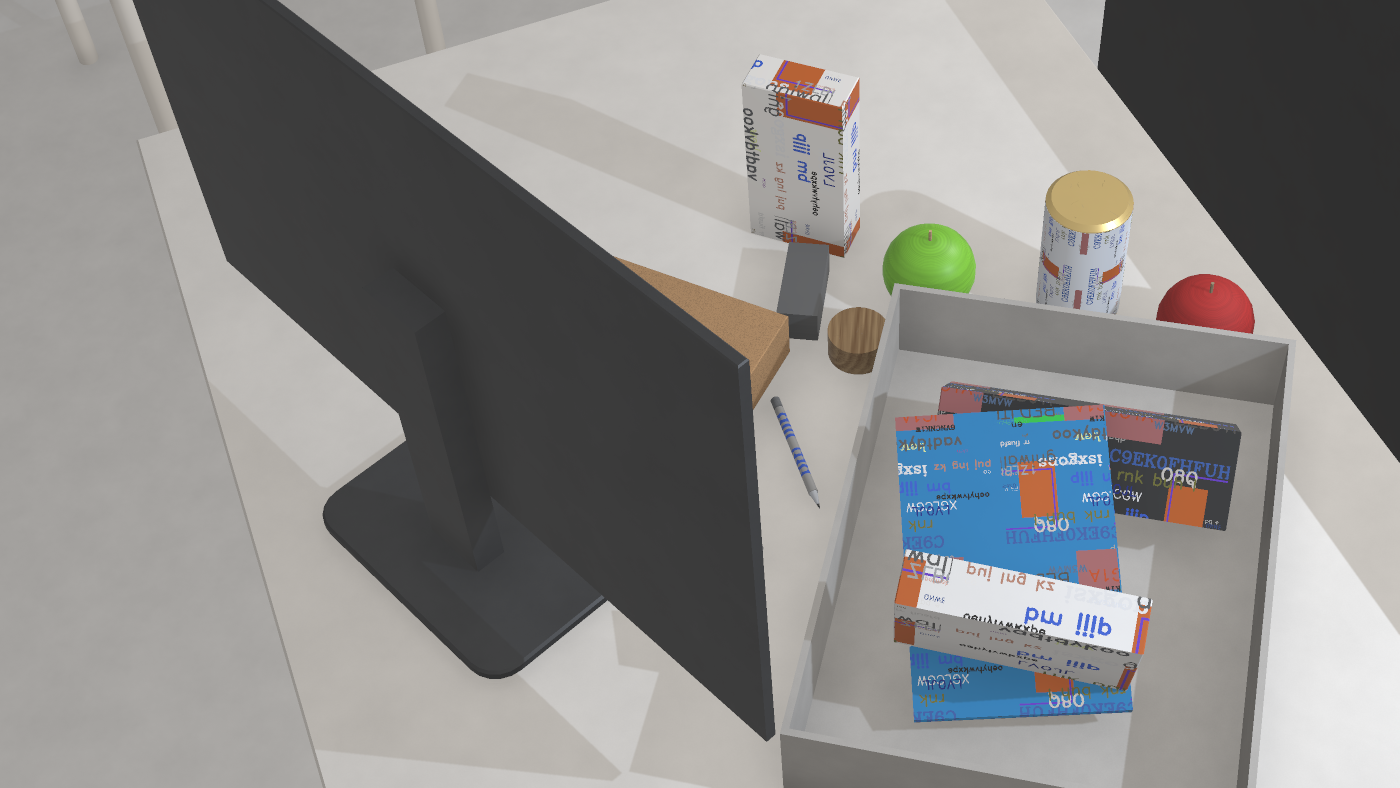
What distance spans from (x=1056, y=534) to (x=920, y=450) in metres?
0.11

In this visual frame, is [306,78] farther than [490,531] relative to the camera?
No

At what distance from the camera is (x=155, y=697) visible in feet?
7.34

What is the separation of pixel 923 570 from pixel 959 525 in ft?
0.35

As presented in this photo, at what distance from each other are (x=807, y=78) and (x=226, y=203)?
1.484ft

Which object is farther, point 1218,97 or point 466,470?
point 1218,97

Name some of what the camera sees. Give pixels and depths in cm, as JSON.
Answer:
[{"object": "monitor", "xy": [481, 363], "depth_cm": 129.7}, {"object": "box", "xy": [1020, 620], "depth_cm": 128.7}]

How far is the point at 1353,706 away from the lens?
1.38 meters

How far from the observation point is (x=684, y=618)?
1288 millimetres

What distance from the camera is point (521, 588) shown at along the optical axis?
1.47 metres

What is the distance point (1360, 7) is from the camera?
1.69 meters

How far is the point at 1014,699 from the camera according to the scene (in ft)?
4.48

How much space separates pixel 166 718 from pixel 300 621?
0.82m

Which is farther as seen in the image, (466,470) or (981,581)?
(466,470)

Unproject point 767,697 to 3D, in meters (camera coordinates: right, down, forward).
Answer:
(0.042, 0.190, 1.268)

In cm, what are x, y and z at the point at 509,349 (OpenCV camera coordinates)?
(-11.7, -2.7, 124.3)

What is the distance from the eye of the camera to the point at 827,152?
1.58 meters

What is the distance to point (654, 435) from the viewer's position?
1148 millimetres
